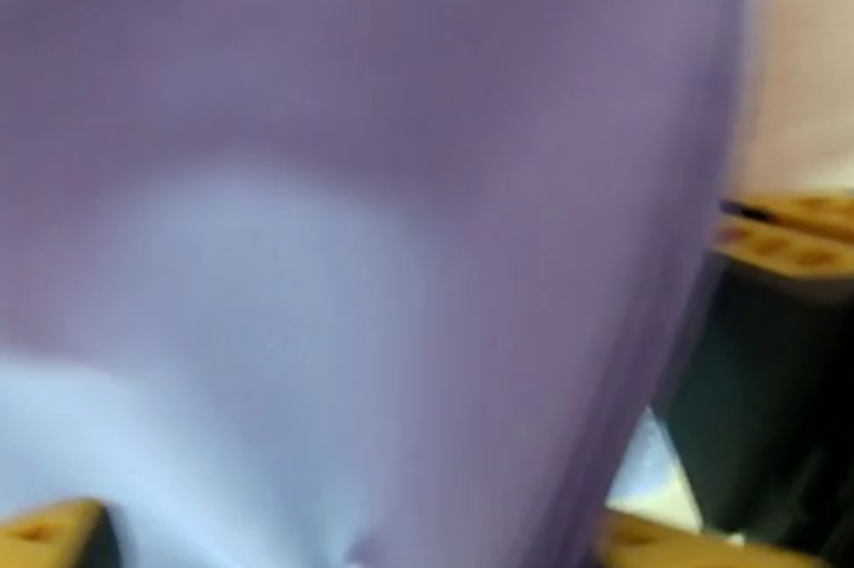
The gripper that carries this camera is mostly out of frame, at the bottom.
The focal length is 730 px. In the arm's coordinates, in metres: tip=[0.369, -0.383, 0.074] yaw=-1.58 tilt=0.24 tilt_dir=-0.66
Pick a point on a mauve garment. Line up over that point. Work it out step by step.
Mauve garment: pixel (212, 49)
Spot straight below the gripper: (295, 343)
Gap right in the picture ≈ -0.014 m
Gap up in the picture ≈ 0.059 m
Picture right, in the arm's axes = (cos(yaw), sin(yaw)) = (cos(-1.58), sin(-1.58)) = (-0.009, -1.000)
Picture up, in the arm's axes = (-sin(yaw), cos(yaw)) = (1.000, -0.009)
Move = gap right × picture right + gap up × picture up = -0.014 × (-0.009, -1.000) + 0.059 × (1.000, -0.009) = (0.059, 0.013) m
New position = tip + move = (0.369, -0.383) + (0.059, 0.013) = (0.428, -0.370) m
Distance to move = √(0.059² + 0.013²) = 0.060 m
Lined up already (within 0.02 m)? 0.060 ≥ 0.02, so no
